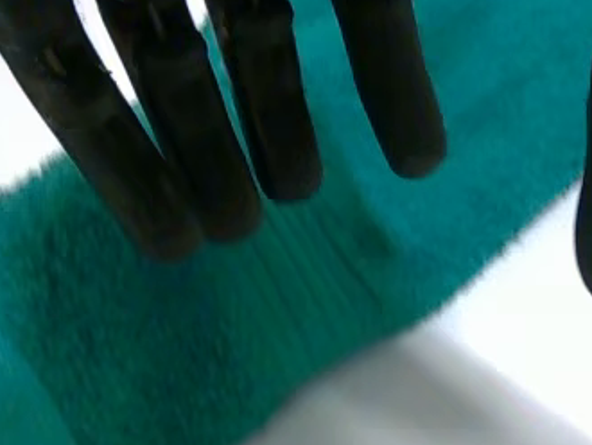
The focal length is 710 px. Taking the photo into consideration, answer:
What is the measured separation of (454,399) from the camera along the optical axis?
0.610 feet

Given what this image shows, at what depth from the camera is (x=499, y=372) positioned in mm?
188

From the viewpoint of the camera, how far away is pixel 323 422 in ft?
0.631

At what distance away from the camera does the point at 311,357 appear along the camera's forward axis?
0.201 meters

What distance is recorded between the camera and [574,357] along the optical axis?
18.5 cm

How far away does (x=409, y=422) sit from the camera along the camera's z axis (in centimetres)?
18.5

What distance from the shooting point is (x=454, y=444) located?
178 millimetres
